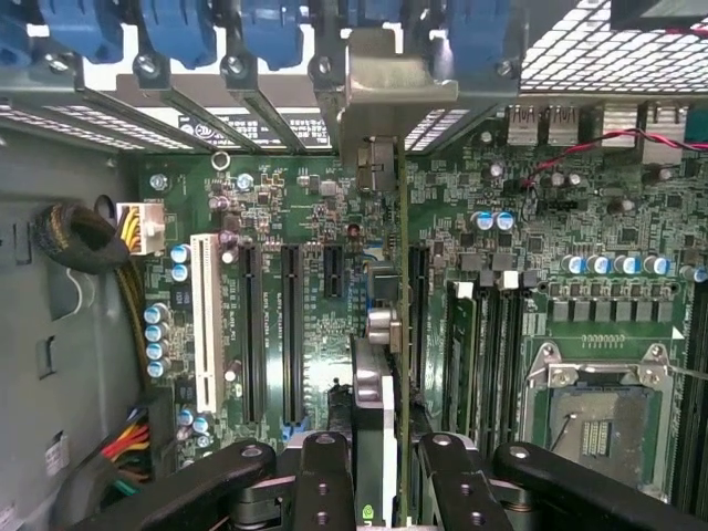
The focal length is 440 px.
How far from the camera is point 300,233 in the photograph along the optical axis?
0.698 feet

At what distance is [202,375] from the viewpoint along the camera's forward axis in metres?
0.21

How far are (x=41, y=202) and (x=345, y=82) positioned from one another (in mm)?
125

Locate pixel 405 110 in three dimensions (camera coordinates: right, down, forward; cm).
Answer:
(1.3, -3.9, 10.7)

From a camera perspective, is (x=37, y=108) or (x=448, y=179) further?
(x=448, y=179)

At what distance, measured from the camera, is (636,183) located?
209 millimetres

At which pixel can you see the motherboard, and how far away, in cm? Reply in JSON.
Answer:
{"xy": [278, 199], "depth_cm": 21.0}

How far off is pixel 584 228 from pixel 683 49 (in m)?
0.10

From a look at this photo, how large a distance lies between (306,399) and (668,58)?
0.20m

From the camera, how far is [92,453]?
177mm

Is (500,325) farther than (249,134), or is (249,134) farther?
(500,325)

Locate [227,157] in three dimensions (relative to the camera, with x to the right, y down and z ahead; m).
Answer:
(-0.060, -0.054, 0.207)

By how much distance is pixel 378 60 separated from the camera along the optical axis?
97 millimetres

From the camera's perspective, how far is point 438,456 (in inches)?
3.96

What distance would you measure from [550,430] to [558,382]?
0.092 feet

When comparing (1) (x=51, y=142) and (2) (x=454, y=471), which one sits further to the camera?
(1) (x=51, y=142)

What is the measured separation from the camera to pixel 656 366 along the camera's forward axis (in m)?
0.21

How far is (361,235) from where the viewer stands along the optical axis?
21.2 centimetres
